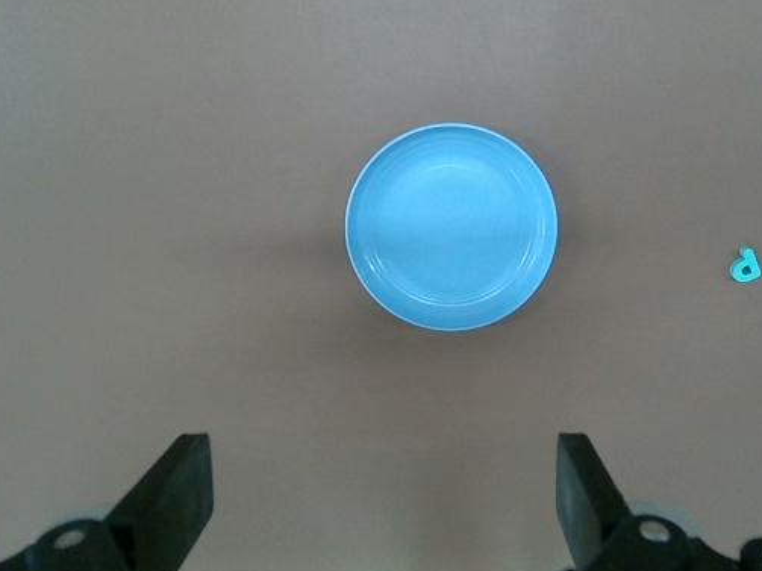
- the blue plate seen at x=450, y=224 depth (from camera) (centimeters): 56.0
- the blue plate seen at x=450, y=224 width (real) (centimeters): 19.5
